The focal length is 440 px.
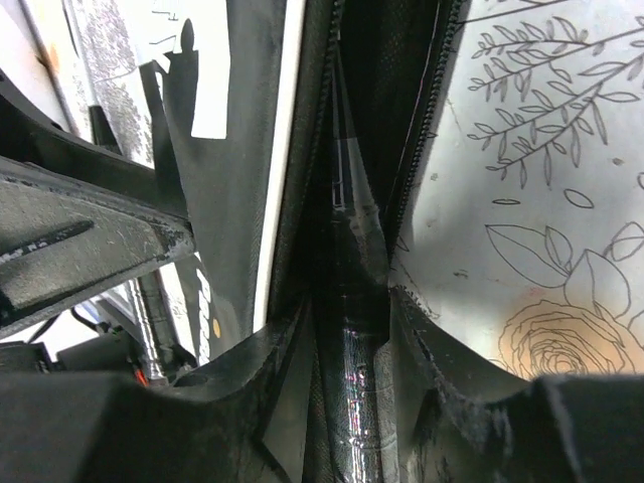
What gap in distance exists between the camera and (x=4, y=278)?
0.16 meters

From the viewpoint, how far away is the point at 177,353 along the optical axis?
1.220ft

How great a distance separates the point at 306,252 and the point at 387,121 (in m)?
0.04

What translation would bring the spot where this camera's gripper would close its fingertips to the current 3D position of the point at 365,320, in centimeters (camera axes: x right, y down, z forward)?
(0.3, 0.5, -1.4)

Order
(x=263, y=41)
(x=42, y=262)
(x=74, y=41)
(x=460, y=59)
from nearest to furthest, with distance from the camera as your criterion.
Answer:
(x=263, y=41)
(x=460, y=59)
(x=42, y=262)
(x=74, y=41)

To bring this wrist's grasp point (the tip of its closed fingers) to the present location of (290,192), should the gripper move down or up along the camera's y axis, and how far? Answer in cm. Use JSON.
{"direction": "up", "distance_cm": 3.1}

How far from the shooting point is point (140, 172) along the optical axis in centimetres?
21.2

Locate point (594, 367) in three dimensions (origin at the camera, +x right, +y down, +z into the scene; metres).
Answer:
(0.072, 0.033, 0.108)

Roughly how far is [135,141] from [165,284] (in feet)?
0.35

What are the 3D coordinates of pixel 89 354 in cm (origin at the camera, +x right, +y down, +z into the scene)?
(-21.8, 10.7, 42.2)

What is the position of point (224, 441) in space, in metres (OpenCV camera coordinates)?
(-0.011, 0.023, 0.051)

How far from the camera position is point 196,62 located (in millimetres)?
132

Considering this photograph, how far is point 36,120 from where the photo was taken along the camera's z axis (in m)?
0.20

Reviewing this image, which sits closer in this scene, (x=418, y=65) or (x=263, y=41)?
(x=263, y=41)

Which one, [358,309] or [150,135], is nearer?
[358,309]

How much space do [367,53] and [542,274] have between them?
7.4cm

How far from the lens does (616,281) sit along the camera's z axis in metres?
0.10

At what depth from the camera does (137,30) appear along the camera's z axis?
264 millimetres

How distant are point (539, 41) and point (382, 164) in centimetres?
5.1

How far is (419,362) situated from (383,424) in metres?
0.07

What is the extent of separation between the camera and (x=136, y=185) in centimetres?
21.2

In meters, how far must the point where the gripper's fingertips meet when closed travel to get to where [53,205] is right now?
0.11

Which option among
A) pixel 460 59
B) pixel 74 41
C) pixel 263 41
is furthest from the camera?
pixel 74 41

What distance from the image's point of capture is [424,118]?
0.13 metres

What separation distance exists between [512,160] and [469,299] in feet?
0.15

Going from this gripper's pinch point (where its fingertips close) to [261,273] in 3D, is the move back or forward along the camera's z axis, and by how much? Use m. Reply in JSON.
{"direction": "back", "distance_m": 0.034}
